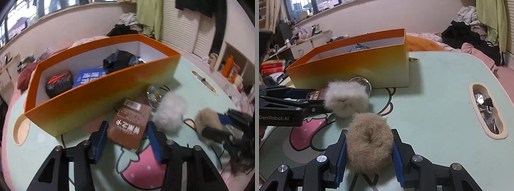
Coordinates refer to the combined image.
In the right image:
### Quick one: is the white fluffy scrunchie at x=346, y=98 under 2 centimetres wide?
no

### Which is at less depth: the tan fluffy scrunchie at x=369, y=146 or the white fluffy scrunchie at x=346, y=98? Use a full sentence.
Of the white fluffy scrunchie at x=346, y=98 and the tan fluffy scrunchie at x=369, y=146, the one nearer the lens is the tan fluffy scrunchie.

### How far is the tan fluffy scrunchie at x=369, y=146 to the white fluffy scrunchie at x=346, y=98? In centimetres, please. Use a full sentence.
The tan fluffy scrunchie at x=369, y=146 and the white fluffy scrunchie at x=346, y=98 are 7.8 centimetres apart.

